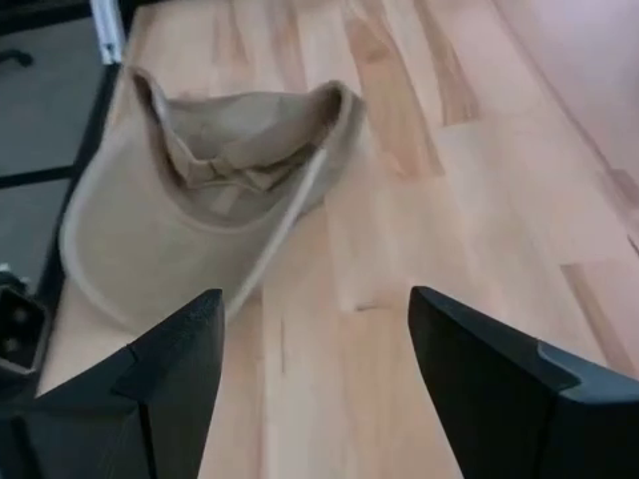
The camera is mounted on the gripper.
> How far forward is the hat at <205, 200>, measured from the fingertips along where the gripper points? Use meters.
0.21
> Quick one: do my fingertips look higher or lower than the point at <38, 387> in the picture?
higher
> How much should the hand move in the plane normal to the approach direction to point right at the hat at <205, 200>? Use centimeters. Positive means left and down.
+7, +3
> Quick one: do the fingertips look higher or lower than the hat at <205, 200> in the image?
lower
